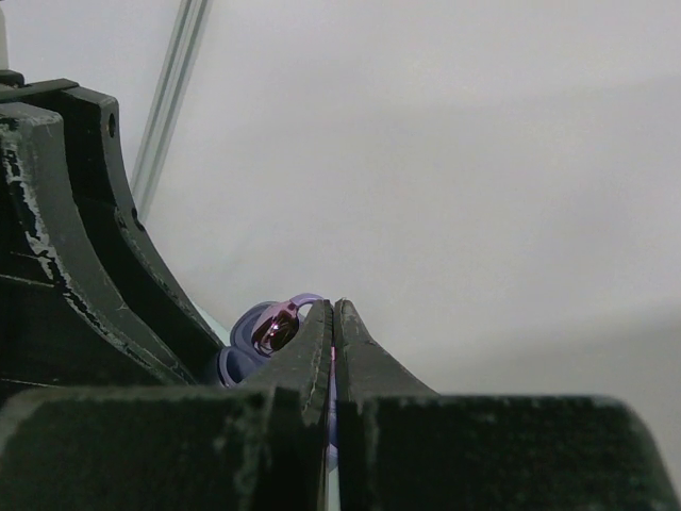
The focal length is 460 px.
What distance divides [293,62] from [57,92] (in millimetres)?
573

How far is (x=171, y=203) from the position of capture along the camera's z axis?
78.2cm

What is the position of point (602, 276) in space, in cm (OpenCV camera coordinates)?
(29.1, 2.3, 50.7)

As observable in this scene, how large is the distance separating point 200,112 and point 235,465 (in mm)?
772

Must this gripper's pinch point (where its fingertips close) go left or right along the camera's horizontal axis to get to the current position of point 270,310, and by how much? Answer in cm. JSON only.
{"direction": "left", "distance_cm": 2.0}

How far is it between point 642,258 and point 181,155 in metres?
0.67

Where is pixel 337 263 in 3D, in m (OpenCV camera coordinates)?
(-0.004, 0.011, 0.651)

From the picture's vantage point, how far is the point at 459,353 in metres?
0.59

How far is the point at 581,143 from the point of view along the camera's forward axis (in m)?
0.51

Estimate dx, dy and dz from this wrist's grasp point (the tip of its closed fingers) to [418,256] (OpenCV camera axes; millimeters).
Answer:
(104, -17, 447)

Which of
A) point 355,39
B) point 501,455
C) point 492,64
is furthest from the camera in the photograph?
point 355,39

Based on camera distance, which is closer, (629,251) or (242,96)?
(629,251)

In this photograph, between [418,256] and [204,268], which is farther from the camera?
[204,268]

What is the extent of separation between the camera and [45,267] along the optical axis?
4.10 inches

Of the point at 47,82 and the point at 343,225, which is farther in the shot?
the point at 343,225

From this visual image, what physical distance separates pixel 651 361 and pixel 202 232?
64.2 centimetres

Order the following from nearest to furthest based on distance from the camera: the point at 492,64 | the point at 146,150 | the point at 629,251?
the point at 629,251
the point at 492,64
the point at 146,150

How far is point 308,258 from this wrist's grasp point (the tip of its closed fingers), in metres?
0.53

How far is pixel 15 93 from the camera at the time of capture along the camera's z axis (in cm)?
10.9

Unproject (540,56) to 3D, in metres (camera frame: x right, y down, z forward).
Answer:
(0.225, -0.224, 0.517)

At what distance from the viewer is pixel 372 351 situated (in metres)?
0.10

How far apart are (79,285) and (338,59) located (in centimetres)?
58.0

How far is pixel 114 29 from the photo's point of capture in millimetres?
621

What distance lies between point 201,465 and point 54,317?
0.10 m

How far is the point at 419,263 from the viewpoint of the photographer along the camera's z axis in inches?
23.52

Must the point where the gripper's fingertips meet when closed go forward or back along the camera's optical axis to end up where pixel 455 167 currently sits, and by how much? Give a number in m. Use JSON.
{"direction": "forward", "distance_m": 0.416}

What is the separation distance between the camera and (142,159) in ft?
2.52
